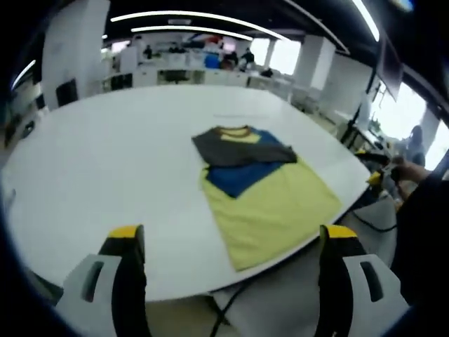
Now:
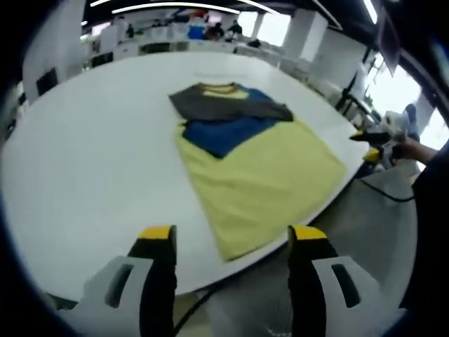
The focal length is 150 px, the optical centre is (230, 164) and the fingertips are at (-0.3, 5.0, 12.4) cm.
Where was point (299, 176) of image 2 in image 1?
[296, 213]
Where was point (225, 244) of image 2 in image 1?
[236, 260]
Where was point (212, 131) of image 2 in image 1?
[229, 175]
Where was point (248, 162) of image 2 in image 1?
[257, 201]
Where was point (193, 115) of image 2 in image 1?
[214, 161]
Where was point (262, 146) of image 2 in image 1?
[268, 187]
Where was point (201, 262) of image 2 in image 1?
[218, 271]
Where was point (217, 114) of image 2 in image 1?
[234, 160]
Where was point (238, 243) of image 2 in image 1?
[246, 259]
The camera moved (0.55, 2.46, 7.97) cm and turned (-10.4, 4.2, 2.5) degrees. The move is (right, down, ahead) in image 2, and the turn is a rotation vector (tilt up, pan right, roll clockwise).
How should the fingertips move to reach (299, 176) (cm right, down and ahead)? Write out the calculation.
Match in image 1: (296, 213)
Lens distortion: too large to triangulate
Estimated depth ≈ 25.9 cm
Right of the camera ≈ 12.8 cm
Down from the camera ≈ 2.3 cm
Offset = (right, down, depth) - fingertips = (12.8, 2.3, 25.9) - (-0.3, 5.0, 12.4) = (13.1, -2.7, 13.5) cm
Is that point where the fingertips would close? no
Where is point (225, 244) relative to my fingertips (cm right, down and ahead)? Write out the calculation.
Match in image 1: (236, 260)
Lens distortion: too large to triangulate
Estimated depth ≈ 15.9 cm
Right of the camera ≈ -0.6 cm
Down from the camera ≈ 9.5 cm
Offset = (right, down, depth) - fingertips = (-0.6, 9.5, 15.9) - (-0.3, 5.0, 12.4) = (-0.3, 4.5, 3.5) cm
Is that point where the fingertips would close? no
